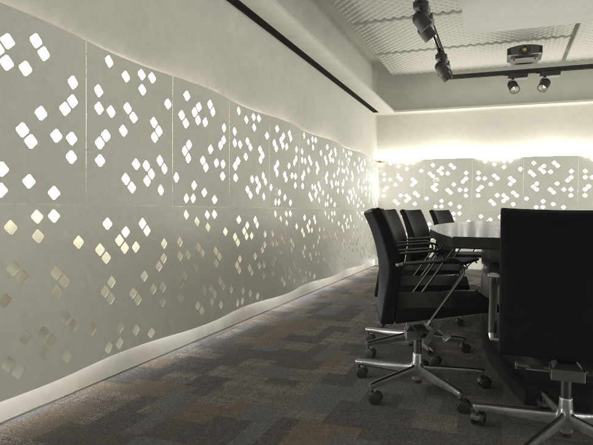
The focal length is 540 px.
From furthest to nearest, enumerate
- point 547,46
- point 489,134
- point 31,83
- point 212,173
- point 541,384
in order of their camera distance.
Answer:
point 489,134, point 547,46, point 212,173, point 541,384, point 31,83

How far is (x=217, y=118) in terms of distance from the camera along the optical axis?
3085 millimetres

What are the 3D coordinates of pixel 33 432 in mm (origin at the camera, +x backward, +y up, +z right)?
(-1790, -695, -872)

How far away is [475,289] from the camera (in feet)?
15.3

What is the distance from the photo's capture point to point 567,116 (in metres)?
6.43

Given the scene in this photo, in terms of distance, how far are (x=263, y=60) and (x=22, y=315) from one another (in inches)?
101

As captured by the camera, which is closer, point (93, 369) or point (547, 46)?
point (93, 369)

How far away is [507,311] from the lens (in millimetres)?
1634

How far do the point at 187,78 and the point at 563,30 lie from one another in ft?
13.1

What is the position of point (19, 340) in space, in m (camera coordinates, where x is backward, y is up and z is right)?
(-1.85, -0.41, -0.95)

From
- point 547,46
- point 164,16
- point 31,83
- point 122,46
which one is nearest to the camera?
point 31,83

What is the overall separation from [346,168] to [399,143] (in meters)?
1.78

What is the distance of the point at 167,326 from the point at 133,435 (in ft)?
3.10

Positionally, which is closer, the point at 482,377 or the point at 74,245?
the point at 74,245

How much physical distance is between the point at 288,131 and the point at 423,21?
1.27 m

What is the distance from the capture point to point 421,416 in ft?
6.36

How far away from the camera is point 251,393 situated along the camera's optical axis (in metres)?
2.17

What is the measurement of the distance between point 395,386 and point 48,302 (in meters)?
1.42

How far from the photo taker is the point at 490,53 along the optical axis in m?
5.91

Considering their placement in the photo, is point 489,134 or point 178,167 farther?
point 489,134

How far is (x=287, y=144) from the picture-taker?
161 inches

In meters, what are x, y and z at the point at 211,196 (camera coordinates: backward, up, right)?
(-3.10, 0.15, -0.49)

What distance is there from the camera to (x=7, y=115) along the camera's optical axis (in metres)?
1.80
